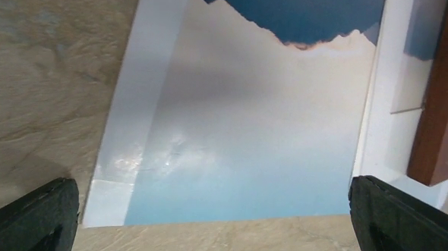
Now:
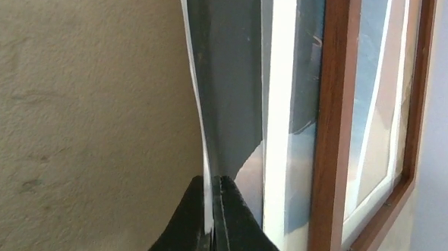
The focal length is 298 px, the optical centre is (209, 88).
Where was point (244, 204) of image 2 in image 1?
on the gripper
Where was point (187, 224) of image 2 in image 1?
on the gripper
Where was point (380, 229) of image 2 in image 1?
out of view
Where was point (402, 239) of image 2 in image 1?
out of view
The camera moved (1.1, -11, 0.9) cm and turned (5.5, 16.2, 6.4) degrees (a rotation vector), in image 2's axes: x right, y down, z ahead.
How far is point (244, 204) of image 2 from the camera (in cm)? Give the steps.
In image 1: it moves with the camera, so can't triangulate
Depth ≈ 7.1 cm
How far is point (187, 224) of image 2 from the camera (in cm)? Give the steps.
In image 1: it moves with the camera, so can't triangulate
Depth ≈ 6.2 cm
